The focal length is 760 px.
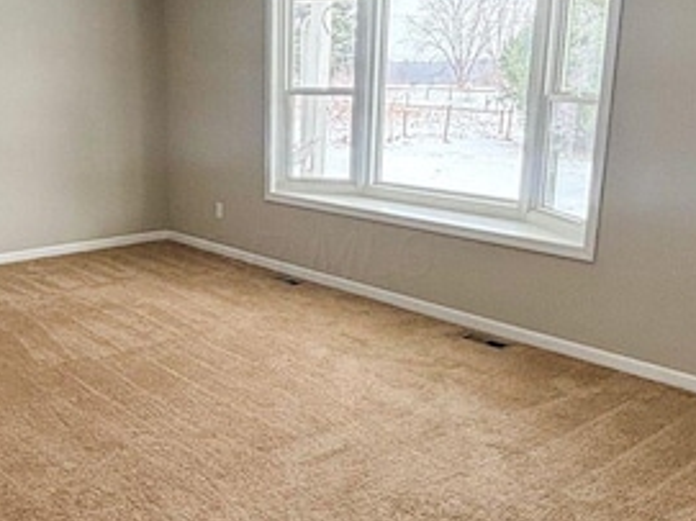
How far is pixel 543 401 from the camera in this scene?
3466 millimetres

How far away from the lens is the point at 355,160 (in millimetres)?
5294

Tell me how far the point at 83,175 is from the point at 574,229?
3.79m

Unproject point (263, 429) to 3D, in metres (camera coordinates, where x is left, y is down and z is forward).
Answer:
(0.36, 0.69, 3.05)

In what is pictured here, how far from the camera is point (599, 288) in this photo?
393cm

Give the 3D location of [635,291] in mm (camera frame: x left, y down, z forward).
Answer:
(-1356, 147, 3814)

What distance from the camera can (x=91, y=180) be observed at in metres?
5.98

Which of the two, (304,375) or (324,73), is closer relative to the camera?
(304,375)

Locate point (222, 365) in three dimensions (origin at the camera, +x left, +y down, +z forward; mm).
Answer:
(637, 520, 3706)

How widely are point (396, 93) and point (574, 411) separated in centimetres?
253

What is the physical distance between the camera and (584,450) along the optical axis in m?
3.03

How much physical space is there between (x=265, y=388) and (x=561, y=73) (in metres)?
2.29

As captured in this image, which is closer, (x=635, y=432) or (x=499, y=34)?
(x=635, y=432)

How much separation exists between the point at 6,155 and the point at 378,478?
4.10 meters

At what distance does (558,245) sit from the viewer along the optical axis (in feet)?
13.3

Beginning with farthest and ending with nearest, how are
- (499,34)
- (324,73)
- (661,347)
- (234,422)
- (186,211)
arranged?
(186,211) → (324,73) → (499,34) → (661,347) → (234,422)

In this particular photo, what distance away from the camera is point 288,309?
468 cm

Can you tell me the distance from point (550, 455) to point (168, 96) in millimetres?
4575

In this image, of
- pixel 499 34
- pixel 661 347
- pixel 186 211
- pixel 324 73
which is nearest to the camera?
pixel 661 347

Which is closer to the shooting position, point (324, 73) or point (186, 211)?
point (324, 73)

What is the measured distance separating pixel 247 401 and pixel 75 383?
83 cm

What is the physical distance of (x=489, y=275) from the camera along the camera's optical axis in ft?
14.3

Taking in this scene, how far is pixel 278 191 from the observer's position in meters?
5.58
